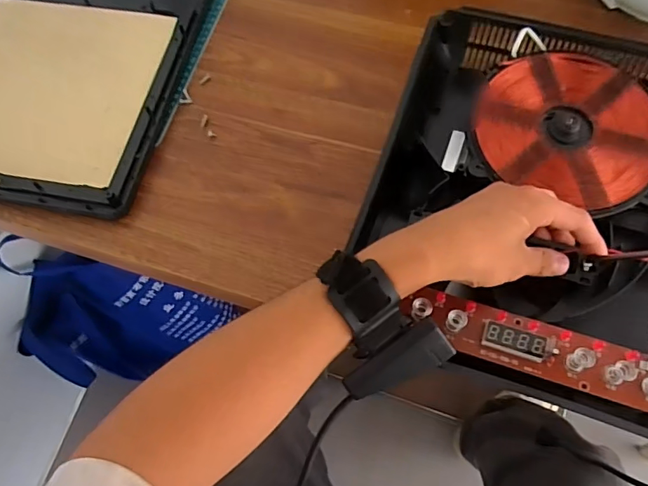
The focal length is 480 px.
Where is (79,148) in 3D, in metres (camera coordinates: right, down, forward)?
(-0.232, -0.087, 0.473)

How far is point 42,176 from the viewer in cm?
45.3

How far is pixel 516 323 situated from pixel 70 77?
1.576 feet

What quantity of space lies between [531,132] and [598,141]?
54 mm

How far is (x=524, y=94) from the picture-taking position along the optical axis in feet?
1.403

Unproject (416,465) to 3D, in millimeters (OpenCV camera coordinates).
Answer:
(193, 465, 963)

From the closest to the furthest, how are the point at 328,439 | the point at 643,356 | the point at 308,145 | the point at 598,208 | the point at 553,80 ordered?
the point at 643,356 → the point at 598,208 → the point at 553,80 → the point at 308,145 → the point at 328,439

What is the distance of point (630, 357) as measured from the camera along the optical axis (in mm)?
322

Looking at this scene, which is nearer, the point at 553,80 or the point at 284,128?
the point at 553,80

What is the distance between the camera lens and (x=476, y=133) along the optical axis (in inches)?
16.29

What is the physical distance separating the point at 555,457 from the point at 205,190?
1.682 ft

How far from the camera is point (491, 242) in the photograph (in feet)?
1.005

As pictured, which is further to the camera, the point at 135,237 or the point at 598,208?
the point at 135,237

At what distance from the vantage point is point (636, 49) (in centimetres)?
46.5

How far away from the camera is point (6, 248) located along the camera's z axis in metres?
0.740

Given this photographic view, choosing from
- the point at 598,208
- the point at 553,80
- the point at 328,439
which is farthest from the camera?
the point at 328,439

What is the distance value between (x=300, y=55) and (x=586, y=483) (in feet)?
1.824

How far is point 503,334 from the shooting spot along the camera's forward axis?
32.9 centimetres

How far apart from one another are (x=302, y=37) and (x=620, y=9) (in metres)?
0.340

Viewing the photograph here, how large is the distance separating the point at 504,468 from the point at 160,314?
663 millimetres

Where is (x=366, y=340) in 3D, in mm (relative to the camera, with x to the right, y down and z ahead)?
(26, 62, 297)

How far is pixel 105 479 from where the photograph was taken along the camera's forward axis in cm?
23.3

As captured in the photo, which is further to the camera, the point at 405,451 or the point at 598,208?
the point at 405,451
